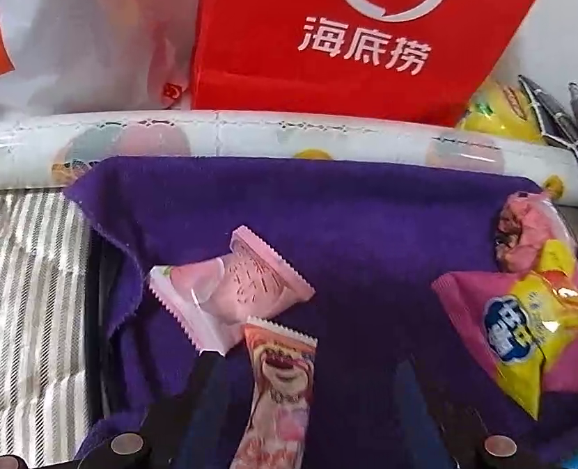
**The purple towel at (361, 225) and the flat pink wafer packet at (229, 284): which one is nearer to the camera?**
The flat pink wafer packet is closer to the camera.

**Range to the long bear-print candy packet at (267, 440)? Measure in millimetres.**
150 millimetres from the camera.

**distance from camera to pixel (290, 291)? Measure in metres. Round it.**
Pixel (290, 291) sits about 0.22 metres away.

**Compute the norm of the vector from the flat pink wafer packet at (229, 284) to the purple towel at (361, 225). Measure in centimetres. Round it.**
It's about 11 centimetres.

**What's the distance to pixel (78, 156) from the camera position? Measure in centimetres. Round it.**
Roughly 22 centimetres.

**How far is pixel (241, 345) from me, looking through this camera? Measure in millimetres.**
Around 202 millimetres.

